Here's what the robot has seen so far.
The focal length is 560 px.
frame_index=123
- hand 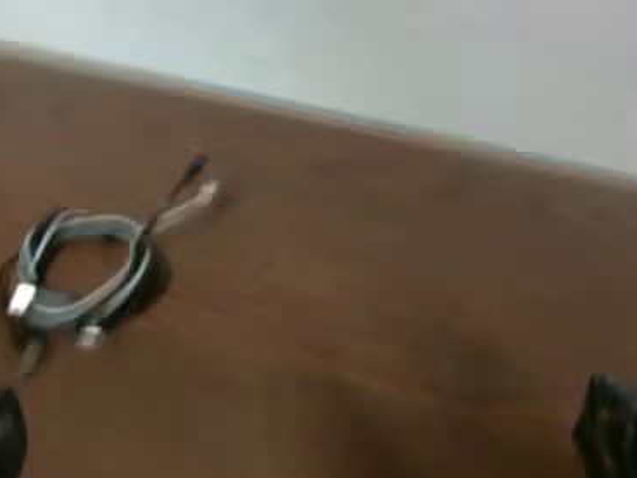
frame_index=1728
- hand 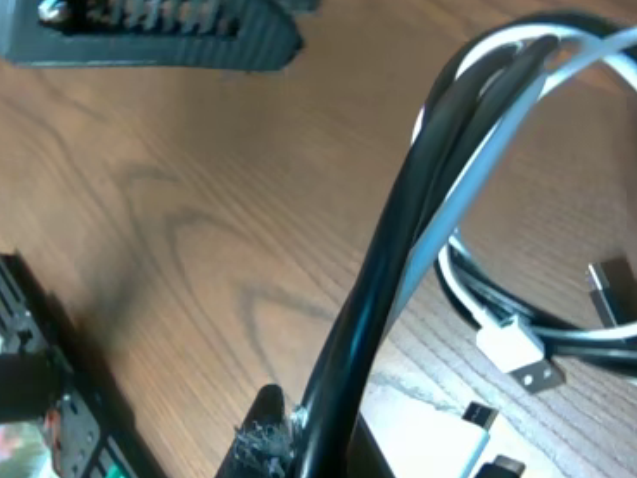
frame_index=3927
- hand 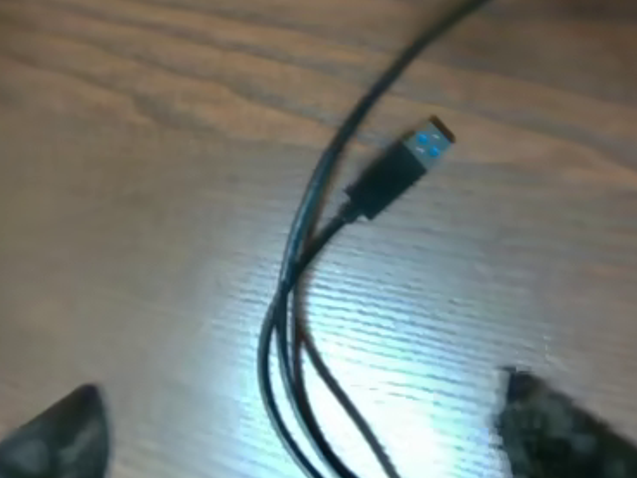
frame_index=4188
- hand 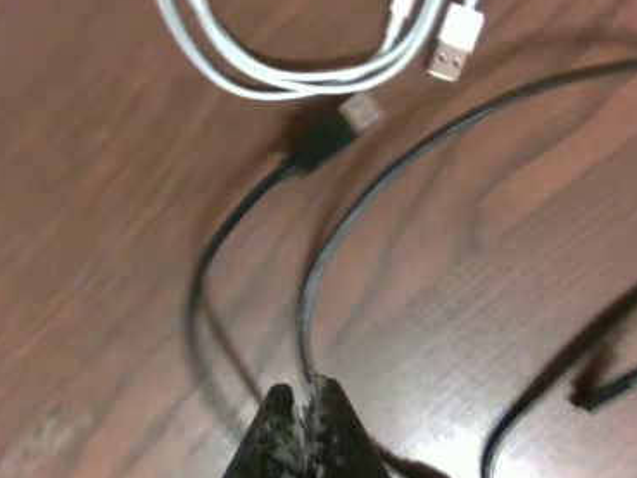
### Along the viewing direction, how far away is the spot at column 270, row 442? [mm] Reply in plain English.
It's about 72 mm away.

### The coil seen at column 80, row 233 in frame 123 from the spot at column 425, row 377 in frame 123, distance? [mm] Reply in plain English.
I get 317 mm.

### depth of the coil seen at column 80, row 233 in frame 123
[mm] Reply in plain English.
About 487 mm.

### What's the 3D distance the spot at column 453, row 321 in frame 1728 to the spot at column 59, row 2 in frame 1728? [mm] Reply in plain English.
They're about 250 mm apart.

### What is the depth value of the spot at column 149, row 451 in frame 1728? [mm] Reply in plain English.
It's roughly 455 mm from the lens.

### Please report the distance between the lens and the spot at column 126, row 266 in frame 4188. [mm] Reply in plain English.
Somewhere near 237 mm.

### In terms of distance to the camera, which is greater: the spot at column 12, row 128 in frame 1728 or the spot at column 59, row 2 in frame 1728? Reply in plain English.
The spot at column 12, row 128 in frame 1728.

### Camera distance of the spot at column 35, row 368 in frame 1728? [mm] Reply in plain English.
I'd estimate 492 mm.

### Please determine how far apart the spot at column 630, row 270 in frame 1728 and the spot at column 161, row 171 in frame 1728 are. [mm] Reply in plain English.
approx 374 mm

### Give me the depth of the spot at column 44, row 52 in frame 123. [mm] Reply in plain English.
Approximately 712 mm.

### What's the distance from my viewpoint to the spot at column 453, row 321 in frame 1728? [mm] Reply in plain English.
Estimated at 315 mm.

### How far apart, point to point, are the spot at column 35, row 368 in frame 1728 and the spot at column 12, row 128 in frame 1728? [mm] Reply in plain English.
Somewhere around 358 mm.

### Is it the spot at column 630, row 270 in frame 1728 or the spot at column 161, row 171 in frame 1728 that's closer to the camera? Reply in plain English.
Looks like the spot at column 630, row 270 in frame 1728.

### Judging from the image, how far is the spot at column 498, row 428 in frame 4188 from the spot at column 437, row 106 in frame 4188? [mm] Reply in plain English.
Somewhere around 146 mm.

